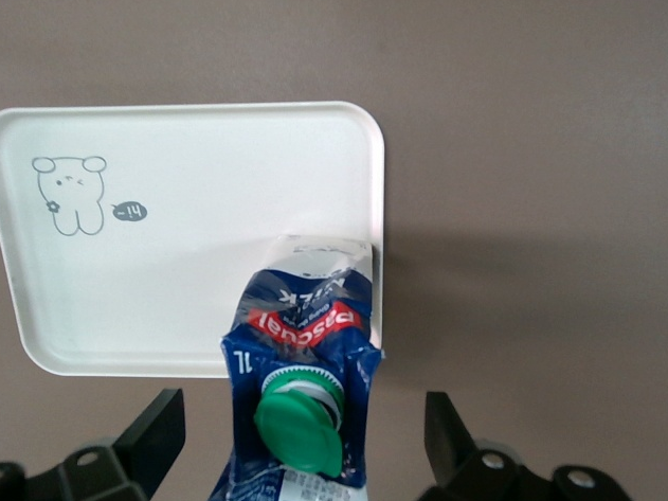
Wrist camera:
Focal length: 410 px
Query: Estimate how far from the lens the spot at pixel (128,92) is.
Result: 310 millimetres.
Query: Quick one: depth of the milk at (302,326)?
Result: 167 millimetres.
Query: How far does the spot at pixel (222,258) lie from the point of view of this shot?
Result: 334 millimetres.
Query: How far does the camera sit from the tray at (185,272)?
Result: 338 millimetres.
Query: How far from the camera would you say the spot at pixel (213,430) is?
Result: 374 millimetres.
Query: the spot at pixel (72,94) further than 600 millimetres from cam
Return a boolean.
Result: False
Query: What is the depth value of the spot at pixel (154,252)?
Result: 335 millimetres.
